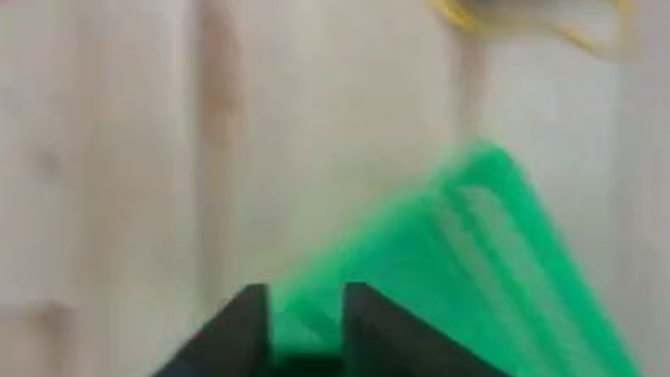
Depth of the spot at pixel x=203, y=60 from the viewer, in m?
0.193 m from the camera.
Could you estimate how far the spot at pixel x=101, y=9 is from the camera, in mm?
Estimated at 181 mm.
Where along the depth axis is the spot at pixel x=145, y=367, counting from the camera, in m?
0.191 m or so.
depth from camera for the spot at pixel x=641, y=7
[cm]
That's 24.8 cm.
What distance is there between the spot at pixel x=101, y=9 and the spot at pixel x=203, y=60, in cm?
Roughly 3.8 cm.
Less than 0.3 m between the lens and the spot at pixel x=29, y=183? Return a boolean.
True
